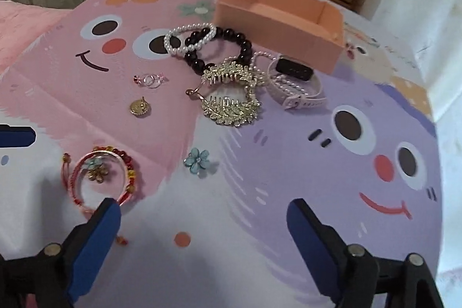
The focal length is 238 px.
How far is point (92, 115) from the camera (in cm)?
22.6
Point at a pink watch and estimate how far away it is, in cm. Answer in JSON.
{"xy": [296, 86], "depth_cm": 25.5}
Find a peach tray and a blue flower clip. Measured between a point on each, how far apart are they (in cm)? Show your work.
Peach tray: pixel (281, 31), depth: about 26.2 cm
Blue flower clip: pixel (198, 162), depth: about 20.5 cm
Offset across the image: about 18.1 cm
Depth offset = 26.2 - 20.5 = 5.7 cm
Total distance = sqrt(offset across the image^2 + depth offset^2) = sqrt(18.1^2 + 5.7^2) = 19.0 cm
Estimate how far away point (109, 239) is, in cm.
9.4
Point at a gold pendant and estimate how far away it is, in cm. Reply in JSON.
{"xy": [140, 106], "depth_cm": 23.2}
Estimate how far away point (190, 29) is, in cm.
30.6
